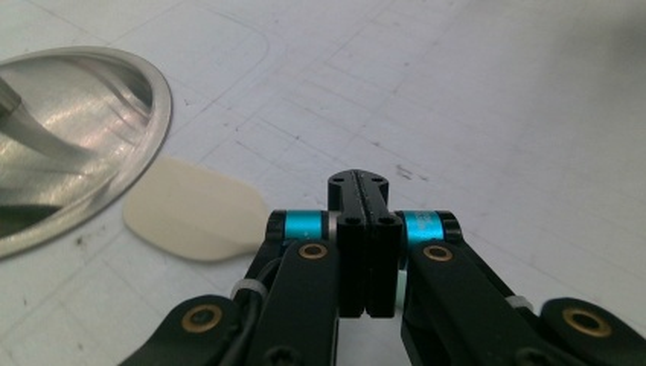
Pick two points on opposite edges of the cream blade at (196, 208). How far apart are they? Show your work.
Real size ≈ 4.3 cm
Edges: (181, 257), (209, 171)
Size in the image = √((209 − 181)² + (257 − 171)²) = 90 px
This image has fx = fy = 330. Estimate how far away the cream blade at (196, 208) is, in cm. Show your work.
Distance = focal length × real size / size in the image = 330 × 4.3 / 90 = 15.8 cm
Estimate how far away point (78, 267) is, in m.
0.13
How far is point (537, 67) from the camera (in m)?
0.20
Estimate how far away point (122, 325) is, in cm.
12.1
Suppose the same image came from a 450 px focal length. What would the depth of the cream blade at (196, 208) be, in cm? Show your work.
Distance = focal length × real size / size in the image = 450 × 4.3 / 90 = 21.5 cm
